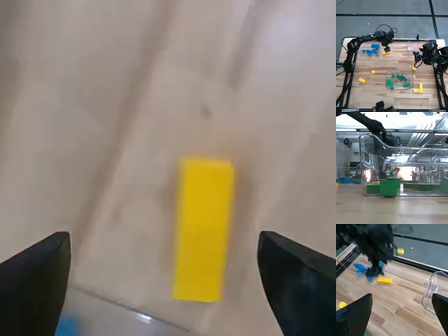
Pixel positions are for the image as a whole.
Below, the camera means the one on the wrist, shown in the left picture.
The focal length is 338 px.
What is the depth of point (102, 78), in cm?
17.8
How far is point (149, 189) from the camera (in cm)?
18.8
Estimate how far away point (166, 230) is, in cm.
19.3
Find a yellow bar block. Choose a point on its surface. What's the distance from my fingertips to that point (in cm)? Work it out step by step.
Where the fingertips would meet: at (167, 249), depth ≈ 11.0 cm
Yellow bar block: at (205, 226), depth ≈ 17.2 cm
Ahead = object depth − fingertip depth = 17.2 − 11.0 = 6.2 cm
Right of the fingertips ≈ 2.5 cm
Down from the fingertips ≈ -0.1 cm
Distance = √(ahead² + right² + down²) = √(6.2² + 2.5² + (-0.1)²) = 6.7 cm
